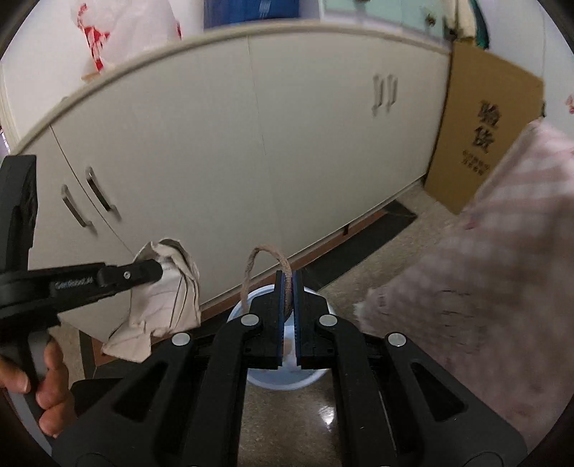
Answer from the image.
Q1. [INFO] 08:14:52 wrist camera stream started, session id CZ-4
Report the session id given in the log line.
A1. The session id is CZ-4.

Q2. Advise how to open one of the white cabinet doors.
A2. Pull gently on its handle.

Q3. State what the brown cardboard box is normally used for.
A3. Storing or shipping things.

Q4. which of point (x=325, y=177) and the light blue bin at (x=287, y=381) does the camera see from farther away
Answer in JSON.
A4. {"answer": "point (x=325, y=177)"}

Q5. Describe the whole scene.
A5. The view looks along a floor beside a row of white cabinets, with black gripper parts in the foreground. A pale round container sits on the floor, and checked fabric hangs down on the right. A brown cardboard box stands in the background, and various items rest on top of the cabinets.

